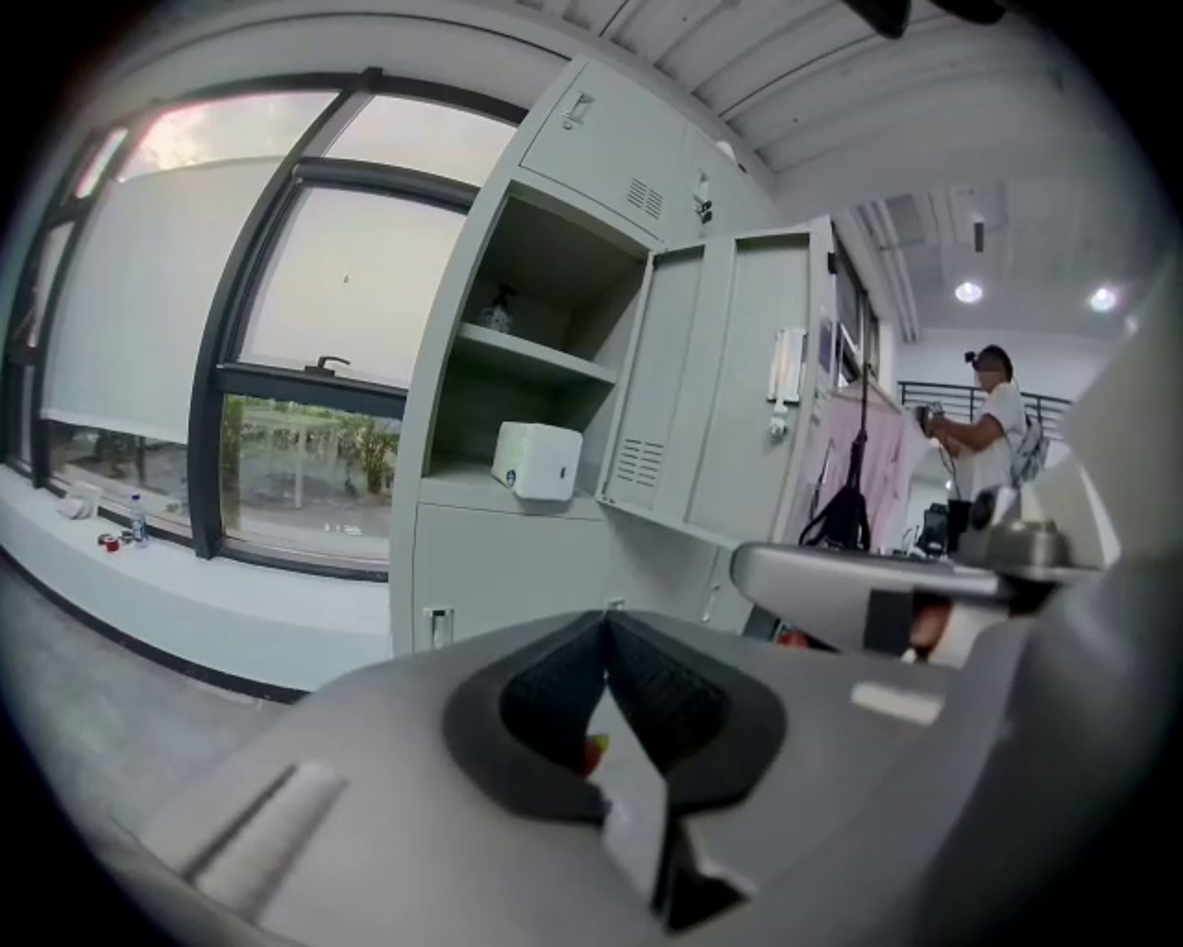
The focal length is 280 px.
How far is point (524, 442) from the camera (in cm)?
32.4
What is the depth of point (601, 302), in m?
0.553
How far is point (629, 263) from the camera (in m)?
0.422
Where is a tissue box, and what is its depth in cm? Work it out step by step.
Position in the image: (538, 461)
Endpoints: (528, 501), (542, 424)
Apparent size = sqrt((542 - 528)^2 + (501 - 424)^2) = 78 px
Actual size: about 9.5 cm
Distance = focal length * actual size / apparent size = 280 * 9.5 / 78 = 34.1 cm
